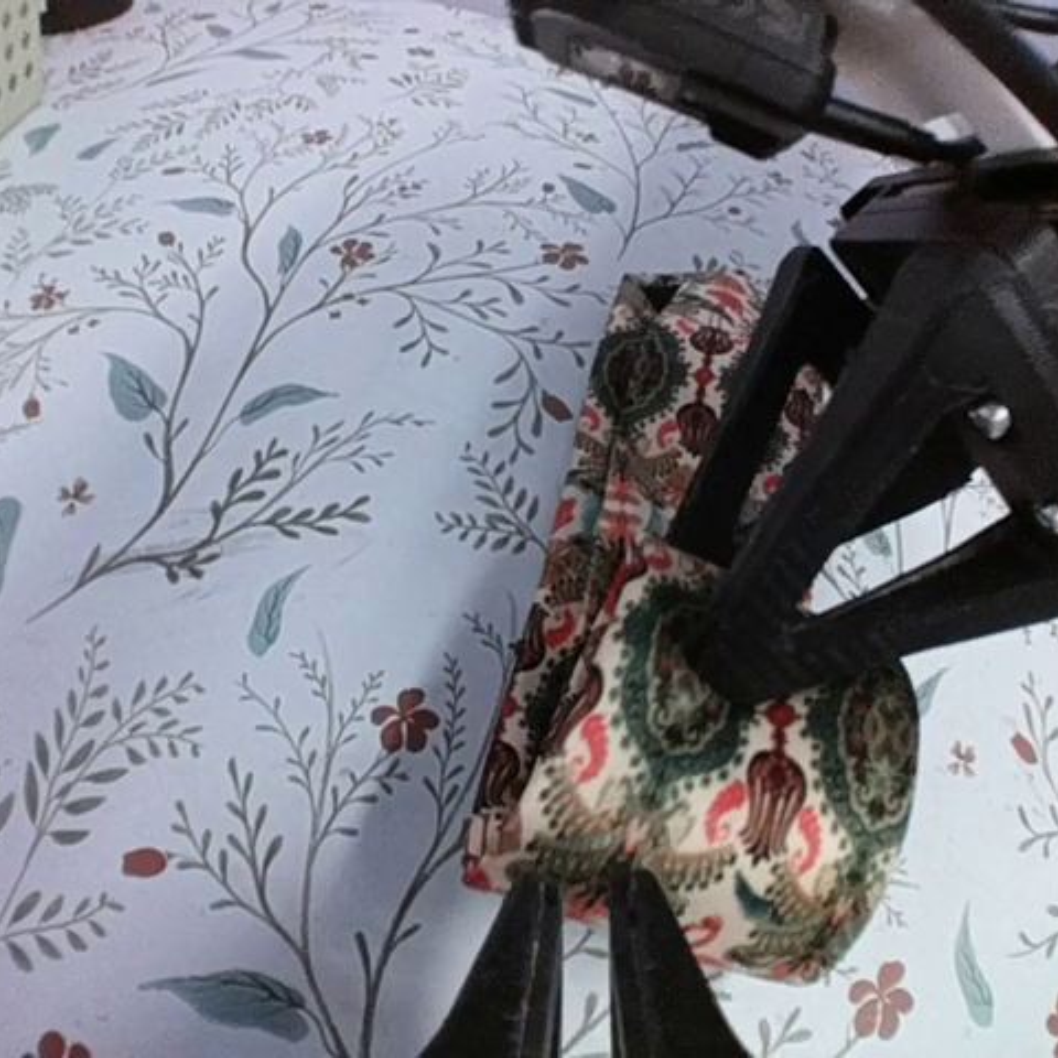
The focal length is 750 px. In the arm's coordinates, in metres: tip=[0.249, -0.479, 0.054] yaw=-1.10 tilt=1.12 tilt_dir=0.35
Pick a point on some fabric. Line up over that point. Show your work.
Fabric: at (763, 814)
Spot straight below the gripper: (571, 908)
Error right in the image: about 0.030 m
Error up in the image: about 0.014 m
Image right, in the arm's axes = (cos(yaw), sin(yaw)) = (cos(-1.10), sin(-1.10)) = (0.454, -0.891)
Image up, in the arm's axes = (-sin(yaw), cos(yaw)) = (0.891, 0.454)
Move = error right * image right + error up * image up = 0.030 * (0.454, -0.891) + 0.014 * (0.891, 0.454) = (0.026, -0.020) m
New position = tip + move = (0.249, -0.479) + (0.026, -0.020) = (0.275, -0.499) m
Length of the move = sqrt(0.026^2 + (-0.020)^2) = 0.033 m
Lined up already (within 0.02 m)? 0.033 >= 0.02, so no
